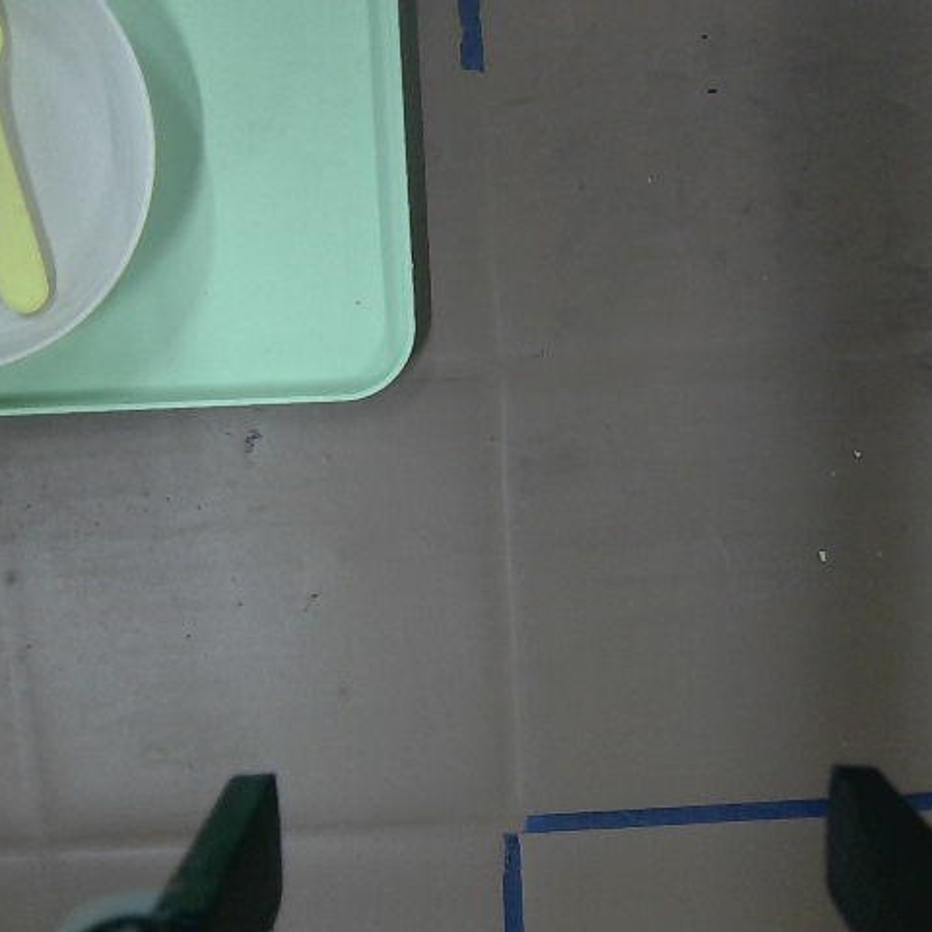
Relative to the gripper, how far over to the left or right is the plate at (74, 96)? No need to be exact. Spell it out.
Left: twenty centimetres.
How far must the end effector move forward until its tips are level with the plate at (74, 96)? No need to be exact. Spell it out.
Twenty-six centimetres.
